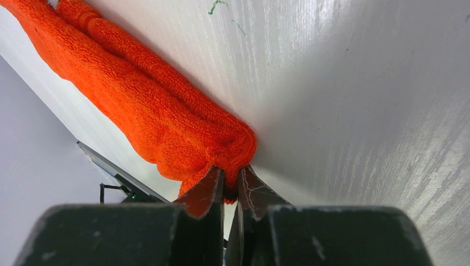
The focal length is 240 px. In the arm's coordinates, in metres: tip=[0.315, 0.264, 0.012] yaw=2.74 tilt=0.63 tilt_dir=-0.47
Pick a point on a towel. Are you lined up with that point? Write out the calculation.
Towel: at (185, 135)
Where the gripper would land if lowered vertically: (238, 153)
Offset right in the picture ≈ -0.023 m
Offset up in the picture ≈ 0.018 m
Picture right, in the arm's axes = (cos(yaw), sin(yaw)) = (cos(2.74), sin(2.74)) = (-0.920, 0.391)
Picture up, in the arm's axes = (-sin(yaw), cos(yaw)) = (-0.391, -0.920)
Move = offset right × picture right + offset up × picture up = -0.023 × (-0.920, 0.391) + 0.018 × (-0.391, -0.920) = (0.014, -0.026) m
Goal = tip + move = (0.315, 0.264) + (0.014, -0.026) = (0.329, 0.238) m
Distance to move = √(0.014² + (-0.026)²) = 0.030 m
Lined up (within 0.02 m)? 0.030 ≥ 0.02, so no
